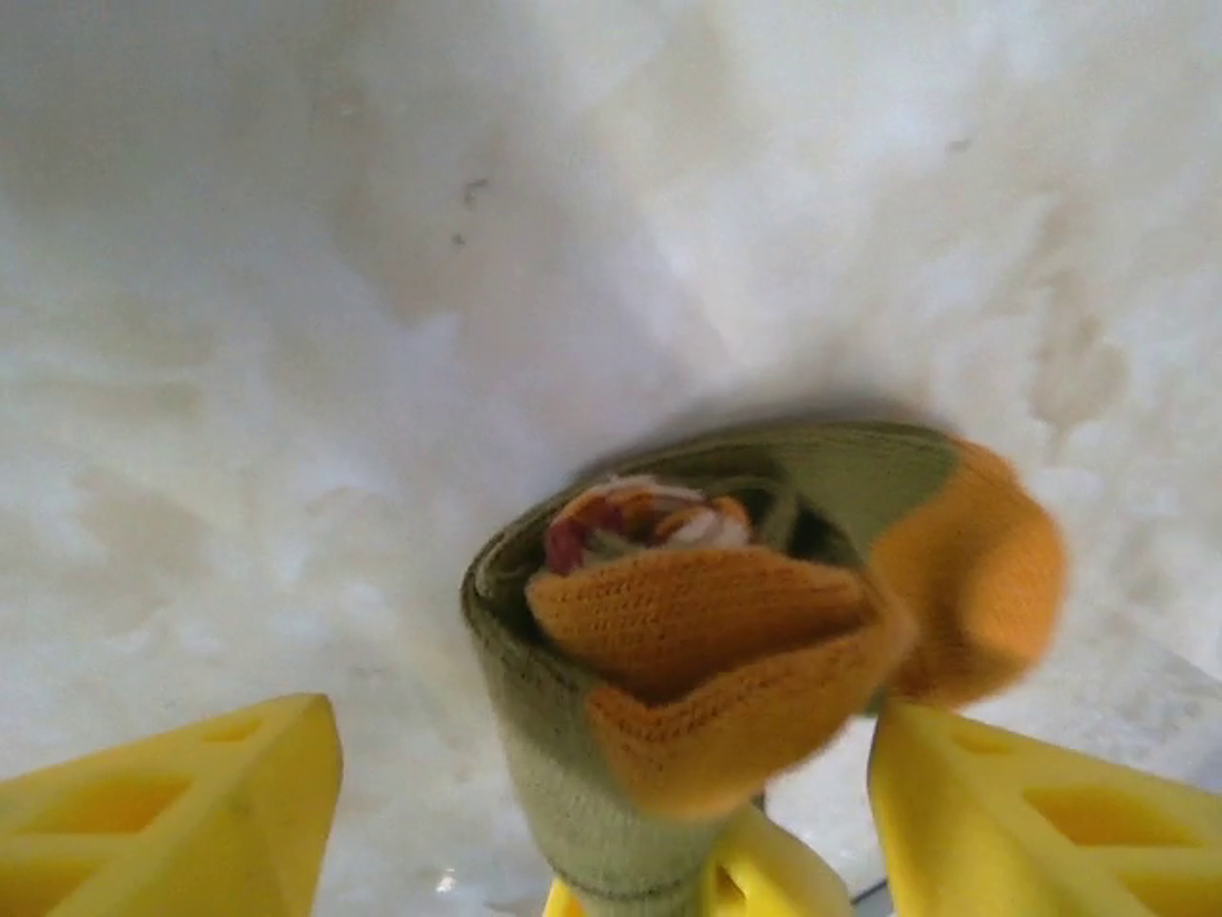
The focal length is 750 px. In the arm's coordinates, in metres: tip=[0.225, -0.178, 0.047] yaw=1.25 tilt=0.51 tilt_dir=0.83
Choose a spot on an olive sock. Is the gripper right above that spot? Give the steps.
Olive sock: pixel (667, 633)
Where the gripper would land: (602, 734)
Offset right in the picture ≈ 0.007 m
Offset up in the picture ≈ 0.016 m
Picture right, in the arm's axes = (cos(yaw), sin(yaw)) = (cos(1.25), sin(1.25)) = (0.315, 0.949)
Picture up, in the arm's axes = (-sin(yaw), cos(yaw)) = (-0.949, 0.315)
Move = offset right * picture right + offset up * picture up = 0.007 * (0.315, 0.949) + 0.016 * (-0.949, 0.315) = (-0.013, 0.012) m
Goal = tip + move = (0.225, -0.178) + (-0.013, 0.012) = (0.212, -0.166) m
Length of the move = sqrt((-0.013)^2 + 0.012^2) = 0.018 m
Lined up (within 0.02 m)? 0.018 < 0.02, so yes
